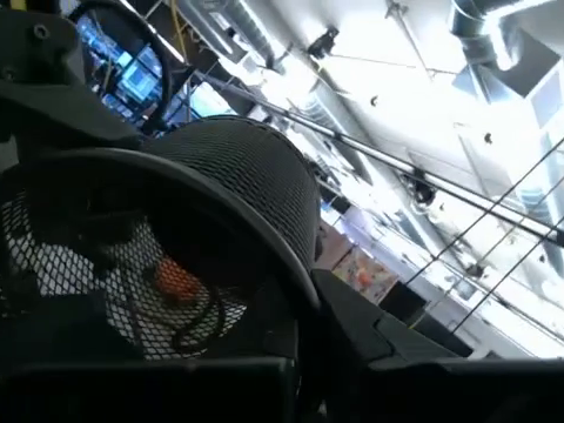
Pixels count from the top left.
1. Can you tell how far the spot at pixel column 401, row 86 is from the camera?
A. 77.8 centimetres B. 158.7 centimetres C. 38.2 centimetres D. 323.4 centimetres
D
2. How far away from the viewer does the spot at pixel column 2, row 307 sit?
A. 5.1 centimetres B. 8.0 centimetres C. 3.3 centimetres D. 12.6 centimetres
D
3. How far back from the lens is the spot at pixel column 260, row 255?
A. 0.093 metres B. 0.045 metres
A
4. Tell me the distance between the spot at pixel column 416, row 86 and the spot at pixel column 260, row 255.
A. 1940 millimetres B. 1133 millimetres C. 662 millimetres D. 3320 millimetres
D
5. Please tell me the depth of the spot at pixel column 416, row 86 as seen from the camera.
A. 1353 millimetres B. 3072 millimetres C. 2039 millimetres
B
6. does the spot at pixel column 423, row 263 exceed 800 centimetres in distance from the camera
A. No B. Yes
A
